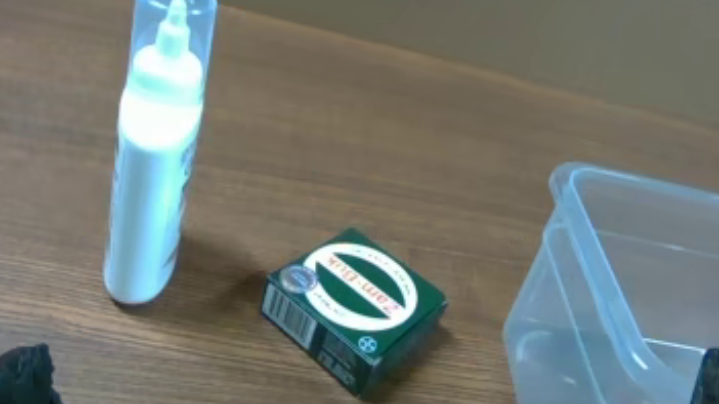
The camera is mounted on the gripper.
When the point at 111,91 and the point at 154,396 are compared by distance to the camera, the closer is the point at 154,396.
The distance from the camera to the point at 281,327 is 12.3 inches.
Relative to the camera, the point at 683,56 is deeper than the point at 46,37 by 6.0 inches.
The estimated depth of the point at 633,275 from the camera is 13.5 inches.
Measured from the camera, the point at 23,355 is 3.6 inches away.
